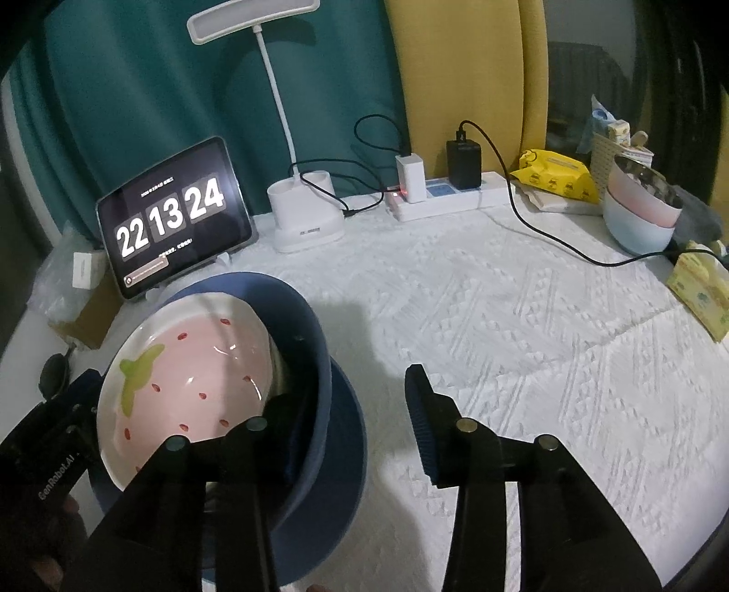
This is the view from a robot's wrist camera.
Report the depth value at the spot at column 280, row 218. Around 14.7 in
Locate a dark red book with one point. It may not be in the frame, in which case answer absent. absent
Judging from the image, how far is the pink ceramic strawberry-patterned plate at pixel column 182, row 378 from the spot at column 485, row 191? It may not be in the frame, in which case answer absent. Around 15.9 in
Locate the table with one point. It may not be in the frame, in which case answer absent. column 524, row 319
